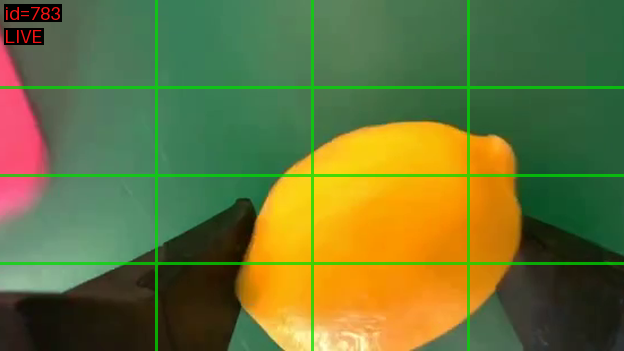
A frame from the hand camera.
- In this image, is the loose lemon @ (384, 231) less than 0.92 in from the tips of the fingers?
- Nope.
